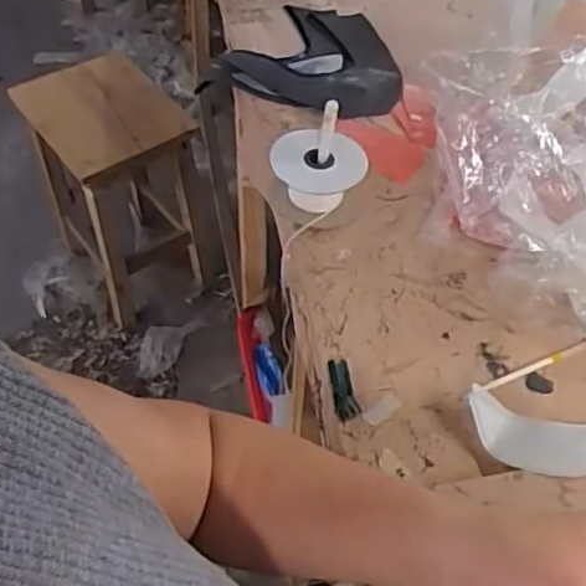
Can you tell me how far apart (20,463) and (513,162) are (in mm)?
463

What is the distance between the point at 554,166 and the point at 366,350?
0.222 meters

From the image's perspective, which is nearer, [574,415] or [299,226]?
[574,415]

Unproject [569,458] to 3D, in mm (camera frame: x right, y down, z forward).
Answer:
(204, 122, 511)

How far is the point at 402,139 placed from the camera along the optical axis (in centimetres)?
76.3

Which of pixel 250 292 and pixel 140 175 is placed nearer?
pixel 250 292

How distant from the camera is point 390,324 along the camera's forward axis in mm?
602

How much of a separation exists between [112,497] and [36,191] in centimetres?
156.6

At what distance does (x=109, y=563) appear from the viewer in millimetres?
280

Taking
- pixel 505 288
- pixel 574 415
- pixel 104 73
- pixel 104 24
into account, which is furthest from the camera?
pixel 104 24

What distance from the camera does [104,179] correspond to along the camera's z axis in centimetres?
118.9

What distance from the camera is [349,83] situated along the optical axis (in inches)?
31.57

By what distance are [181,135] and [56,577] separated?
3.445ft

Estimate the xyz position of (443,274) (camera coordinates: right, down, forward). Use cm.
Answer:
(13.9, -1.7, 64.2)

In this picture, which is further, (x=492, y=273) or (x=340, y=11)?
(x=340, y=11)

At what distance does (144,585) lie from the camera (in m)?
0.288

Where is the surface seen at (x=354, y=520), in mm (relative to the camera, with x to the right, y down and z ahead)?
(34, 128, 389)

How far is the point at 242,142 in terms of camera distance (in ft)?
2.922

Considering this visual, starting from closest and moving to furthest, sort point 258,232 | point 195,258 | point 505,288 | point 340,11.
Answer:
point 505,288 < point 340,11 < point 258,232 < point 195,258

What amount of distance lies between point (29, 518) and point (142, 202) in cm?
139.4

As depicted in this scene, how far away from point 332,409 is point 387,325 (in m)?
0.093

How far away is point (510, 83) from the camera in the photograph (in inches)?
23.41

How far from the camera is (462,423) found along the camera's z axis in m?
0.545
